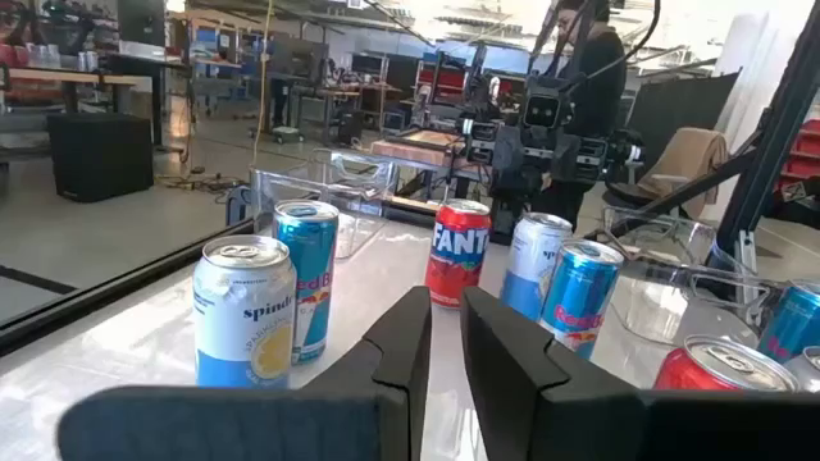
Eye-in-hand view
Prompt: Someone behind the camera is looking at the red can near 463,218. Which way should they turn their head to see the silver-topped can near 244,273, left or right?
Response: Left.

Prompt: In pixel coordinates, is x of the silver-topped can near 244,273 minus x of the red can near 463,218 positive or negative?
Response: Negative.

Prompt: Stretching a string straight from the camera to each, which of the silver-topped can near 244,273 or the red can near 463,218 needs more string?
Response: The red can.

